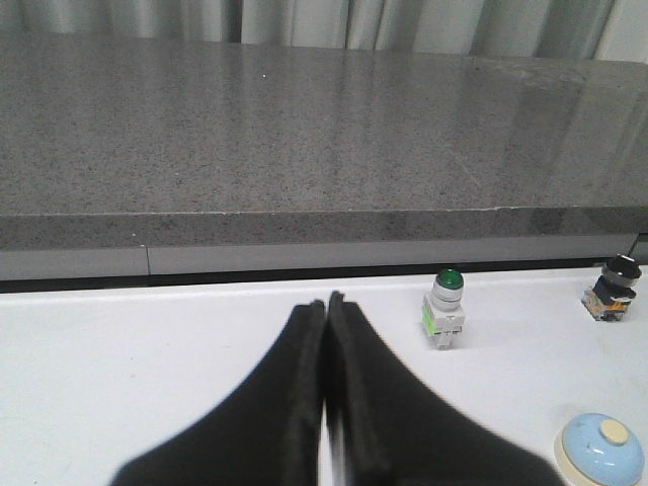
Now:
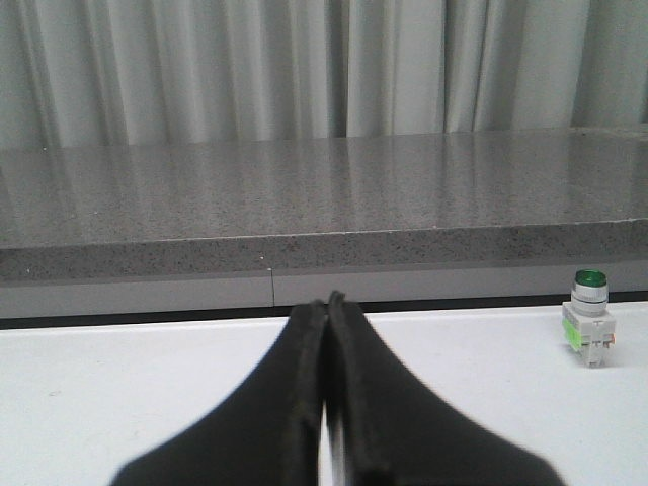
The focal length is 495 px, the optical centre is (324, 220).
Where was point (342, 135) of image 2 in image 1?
[236, 37]
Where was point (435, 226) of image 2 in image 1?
[319, 207]
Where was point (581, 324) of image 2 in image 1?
[436, 318]
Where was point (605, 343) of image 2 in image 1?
[454, 332]
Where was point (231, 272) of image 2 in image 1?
[99, 247]
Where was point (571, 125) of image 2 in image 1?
[470, 51]
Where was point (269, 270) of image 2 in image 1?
[143, 246]
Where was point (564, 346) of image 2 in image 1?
[420, 324]
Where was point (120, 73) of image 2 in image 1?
out of view
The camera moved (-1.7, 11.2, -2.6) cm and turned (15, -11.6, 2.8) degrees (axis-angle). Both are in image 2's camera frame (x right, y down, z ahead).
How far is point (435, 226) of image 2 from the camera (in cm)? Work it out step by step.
Match in image 1: (319, 207)
Lens distortion: small
Without the rotation = (319, 207) rotated by (-15, 11.6, -2.8) degrees = (425, 338)
Disparity in y = 338 - 226 = 112 px
Pixels from centre = 338 - 220 = 118 px
Depth = (focal length × move down - pixels from centre × move ahead) / disparity = (495 × 11.2 - 118 × (-2.6)) / 112 = (5544 - (-306.8)) / 112 = 5850.8 / 112 = 52.2 cm
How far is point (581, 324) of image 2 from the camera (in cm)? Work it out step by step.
Match in image 1: (436, 318)
Lens distortion: small
Without the rotation = (436, 318) rotated by (-15, 11.6, -2.8) degrees = (575, 468)
Disparity in y = 468 - 324 = 144 px
Pixels from centre = 468 - 220 = 248 px
Depth = (focal length × move down - pixels from centre × move ahead) / disparity = (495 × 11.2 - 248 × (-2.6)) / 144 = (5544 - (-644.8)) / 144 = 6188.8 / 144 = 43.0 cm
